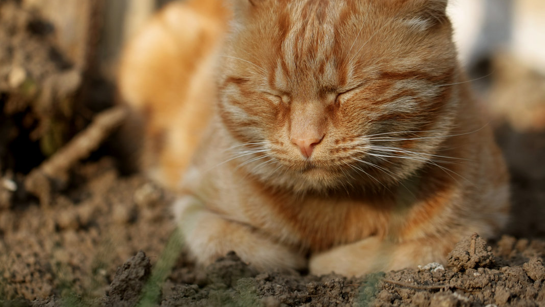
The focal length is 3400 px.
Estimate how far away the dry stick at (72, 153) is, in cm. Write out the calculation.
Edge pixels: (118, 105), (36, 196)
Physical span ≈ 6.5 cm
Span in the image = sqrt((118 - 36)^2 + (196 - 105)^2) = 122 px
Depth = focal length * physical span / span in the image = 3400 * 6.5 / 122 = 181.1 cm
